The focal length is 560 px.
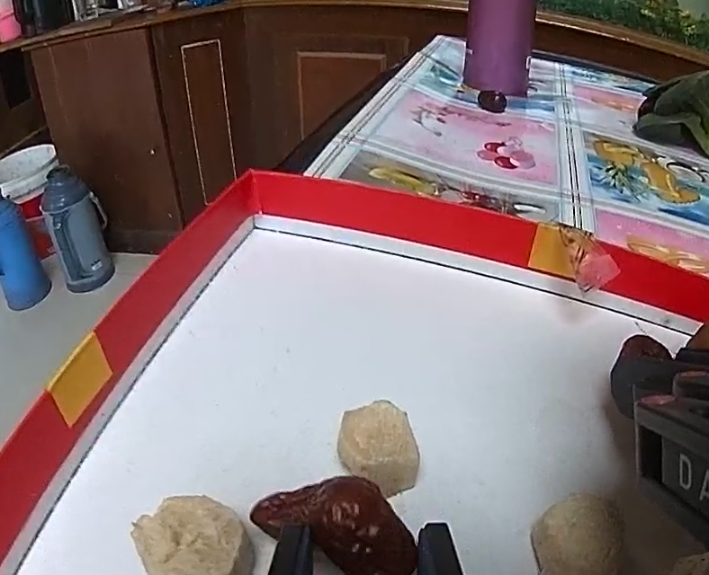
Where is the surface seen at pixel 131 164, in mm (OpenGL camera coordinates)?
(-614, 366, -1445)

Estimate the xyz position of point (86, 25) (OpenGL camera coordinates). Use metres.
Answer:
(-0.695, 0.737, -1.241)

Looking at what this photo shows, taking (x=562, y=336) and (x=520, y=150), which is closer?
(x=562, y=336)

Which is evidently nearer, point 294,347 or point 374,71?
point 294,347

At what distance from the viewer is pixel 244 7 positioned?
1279mm

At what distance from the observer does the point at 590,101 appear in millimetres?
499

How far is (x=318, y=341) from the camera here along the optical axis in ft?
0.638

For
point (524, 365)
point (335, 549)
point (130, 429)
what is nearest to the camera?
point (335, 549)

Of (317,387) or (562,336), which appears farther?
(562,336)

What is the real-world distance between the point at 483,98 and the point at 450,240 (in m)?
0.267

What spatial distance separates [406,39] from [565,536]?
51.19 inches

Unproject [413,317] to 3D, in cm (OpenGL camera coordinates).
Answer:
(2.2, -1.1, -20.7)

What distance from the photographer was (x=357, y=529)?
0.367 feet

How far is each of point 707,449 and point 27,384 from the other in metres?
1.461

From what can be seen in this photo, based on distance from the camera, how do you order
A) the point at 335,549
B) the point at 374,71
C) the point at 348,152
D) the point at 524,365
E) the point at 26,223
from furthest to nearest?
the point at 26,223 → the point at 374,71 → the point at 348,152 → the point at 524,365 → the point at 335,549

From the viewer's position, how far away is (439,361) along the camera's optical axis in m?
0.188

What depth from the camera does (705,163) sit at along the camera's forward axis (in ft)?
1.310

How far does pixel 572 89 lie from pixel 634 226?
0.294m

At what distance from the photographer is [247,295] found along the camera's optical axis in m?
0.214

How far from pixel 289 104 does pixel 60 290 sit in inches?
33.92

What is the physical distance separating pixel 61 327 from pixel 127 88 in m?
0.669

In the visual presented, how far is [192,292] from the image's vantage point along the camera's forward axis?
0.207 meters

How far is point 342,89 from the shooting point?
4.455ft
